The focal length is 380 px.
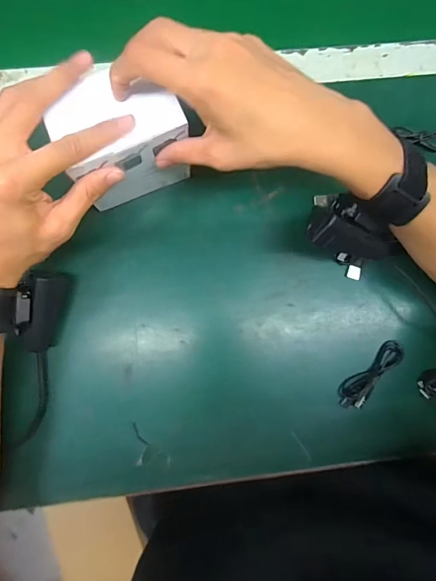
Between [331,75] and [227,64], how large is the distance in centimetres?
22.4

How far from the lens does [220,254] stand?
39.6 cm

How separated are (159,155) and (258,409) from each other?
255mm

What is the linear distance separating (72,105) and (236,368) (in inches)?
10.62

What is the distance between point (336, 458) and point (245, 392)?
0.10 m

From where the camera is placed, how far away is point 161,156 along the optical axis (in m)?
0.31

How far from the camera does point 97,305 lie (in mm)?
374

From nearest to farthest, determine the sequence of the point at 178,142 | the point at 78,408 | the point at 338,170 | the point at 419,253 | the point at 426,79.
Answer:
the point at 338,170 → the point at 178,142 → the point at 419,253 → the point at 78,408 → the point at 426,79

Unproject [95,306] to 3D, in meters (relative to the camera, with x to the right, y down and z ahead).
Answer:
(-0.119, 0.015, 0.374)

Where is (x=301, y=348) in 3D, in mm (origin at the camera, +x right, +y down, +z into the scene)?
(83, 58, 388)

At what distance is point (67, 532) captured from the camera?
2.625 feet

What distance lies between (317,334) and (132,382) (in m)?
0.19

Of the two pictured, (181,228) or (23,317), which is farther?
(181,228)

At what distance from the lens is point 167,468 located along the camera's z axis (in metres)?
0.37

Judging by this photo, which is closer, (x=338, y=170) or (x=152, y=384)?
(x=338, y=170)

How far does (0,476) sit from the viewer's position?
0.35 meters

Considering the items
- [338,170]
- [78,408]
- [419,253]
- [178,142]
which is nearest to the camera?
[338,170]

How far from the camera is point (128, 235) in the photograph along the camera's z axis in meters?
0.38

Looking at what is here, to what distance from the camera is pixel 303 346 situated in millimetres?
388

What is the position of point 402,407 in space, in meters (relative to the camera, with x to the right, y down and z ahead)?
(0.184, 0.116, 0.387)

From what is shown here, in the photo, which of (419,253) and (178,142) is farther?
(419,253)

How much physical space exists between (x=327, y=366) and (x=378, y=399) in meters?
0.06

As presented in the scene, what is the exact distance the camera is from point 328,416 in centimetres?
38.0
